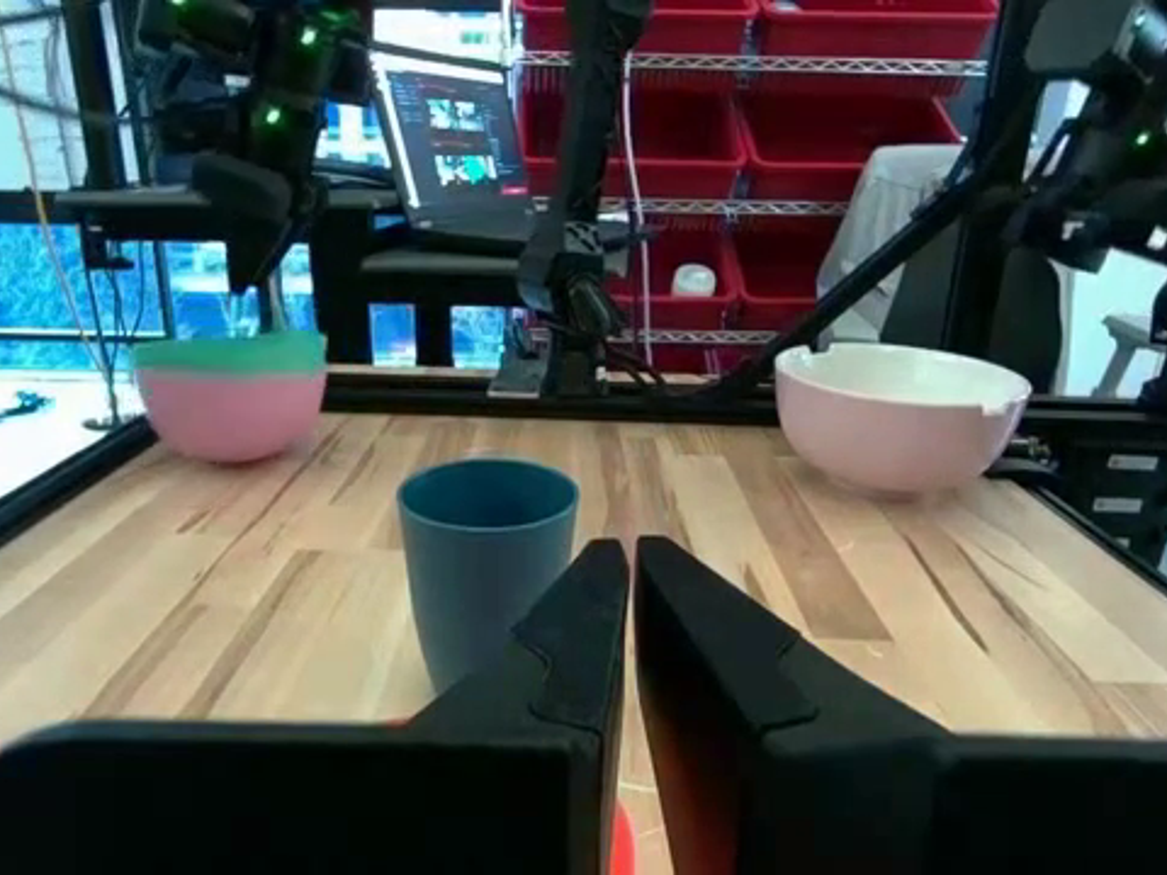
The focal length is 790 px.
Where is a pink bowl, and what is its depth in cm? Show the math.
Position in the image: (232, 416)
Endpoints: (148, 416), (316, 418)
Apparent size = √((316 − 148)² + (418 − 416)²) = 168 px
True size ≈ 12.3 cm
Distance = focal length × true size / apparent size = 790 × 12.3 / 168 = 57.8 cm
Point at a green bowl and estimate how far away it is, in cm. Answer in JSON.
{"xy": [290, 351], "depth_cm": 64.0}
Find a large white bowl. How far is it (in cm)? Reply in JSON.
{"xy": [900, 414], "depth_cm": 53.6}
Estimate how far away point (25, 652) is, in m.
0.394
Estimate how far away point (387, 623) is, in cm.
42.7
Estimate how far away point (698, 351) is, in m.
2.180
